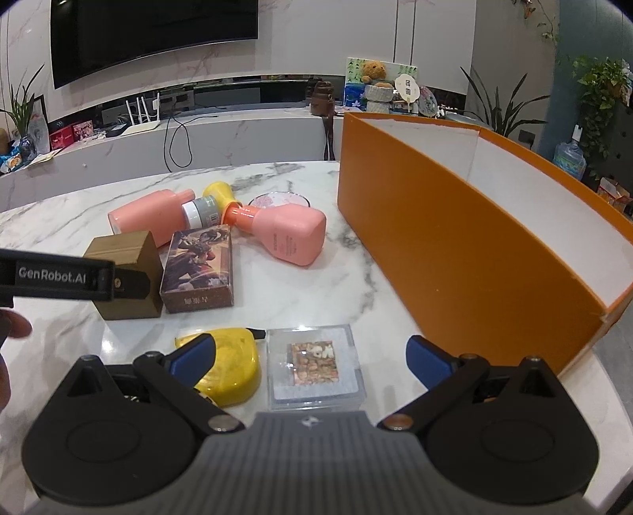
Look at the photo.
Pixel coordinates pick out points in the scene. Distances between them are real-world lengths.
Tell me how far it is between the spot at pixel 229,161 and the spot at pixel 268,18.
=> Around 30.1 inches, point to point.
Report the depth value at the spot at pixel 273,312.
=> 8.8 inches or so.
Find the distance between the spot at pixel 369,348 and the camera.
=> It's about 7.9 inches away.
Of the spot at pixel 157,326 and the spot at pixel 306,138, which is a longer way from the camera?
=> Probably the spot at pixel 306,138.
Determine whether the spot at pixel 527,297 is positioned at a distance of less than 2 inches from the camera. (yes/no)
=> no
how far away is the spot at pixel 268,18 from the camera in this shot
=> The depth is 41.1 inches.
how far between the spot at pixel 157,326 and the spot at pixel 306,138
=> It comes to 47.9 inches.
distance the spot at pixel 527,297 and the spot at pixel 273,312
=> It's about 6.8 inches.
